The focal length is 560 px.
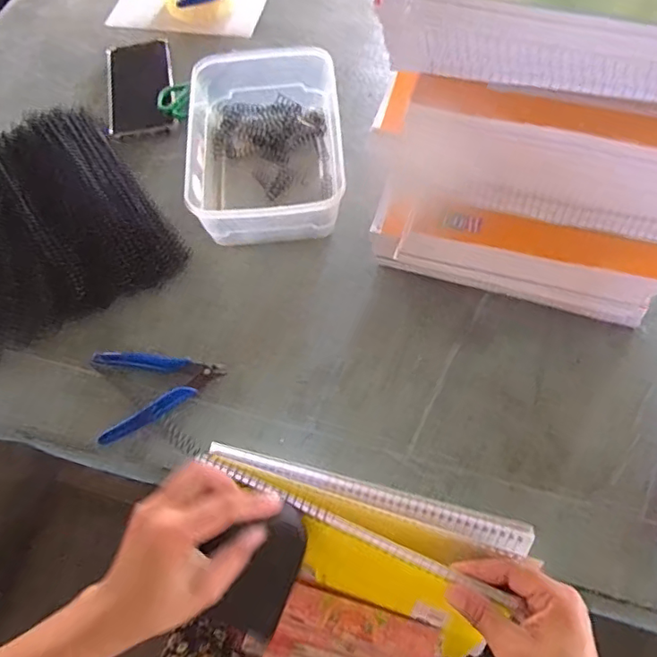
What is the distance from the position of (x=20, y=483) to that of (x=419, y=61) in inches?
57.79

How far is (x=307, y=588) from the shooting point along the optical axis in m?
0.49

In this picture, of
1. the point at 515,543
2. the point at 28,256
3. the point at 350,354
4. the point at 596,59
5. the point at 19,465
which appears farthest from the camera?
the point at 19,465

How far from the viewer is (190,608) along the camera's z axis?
357 mm

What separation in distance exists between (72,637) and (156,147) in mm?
529

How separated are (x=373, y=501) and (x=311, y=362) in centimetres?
15.0

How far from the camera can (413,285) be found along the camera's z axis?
55.4 centimetres

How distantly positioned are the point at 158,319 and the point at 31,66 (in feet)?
1.70

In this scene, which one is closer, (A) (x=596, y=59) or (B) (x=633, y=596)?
(A) (x=596, y=59)

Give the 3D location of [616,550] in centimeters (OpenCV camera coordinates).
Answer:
(22.3, 17.2, 43.4)

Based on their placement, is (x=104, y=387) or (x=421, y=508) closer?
(x=421, y=508)

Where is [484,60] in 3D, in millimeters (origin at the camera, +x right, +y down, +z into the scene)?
(98, -168, 350)

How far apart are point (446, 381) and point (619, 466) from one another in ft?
0.51

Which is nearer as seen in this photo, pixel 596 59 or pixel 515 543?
pixel 596 59

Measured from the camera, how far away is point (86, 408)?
524mm

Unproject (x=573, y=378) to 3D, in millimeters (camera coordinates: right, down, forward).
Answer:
(218, 44, 499)

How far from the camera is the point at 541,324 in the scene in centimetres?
52.4

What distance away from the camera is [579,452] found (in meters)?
0.47

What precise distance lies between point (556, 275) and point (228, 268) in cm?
31.6

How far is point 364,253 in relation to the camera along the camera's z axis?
0.58 m

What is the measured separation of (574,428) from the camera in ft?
1.57

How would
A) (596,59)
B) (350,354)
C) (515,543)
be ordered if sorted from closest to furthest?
(596,59)
(515,543)
(350,354)

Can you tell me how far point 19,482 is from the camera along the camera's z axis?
1422mm
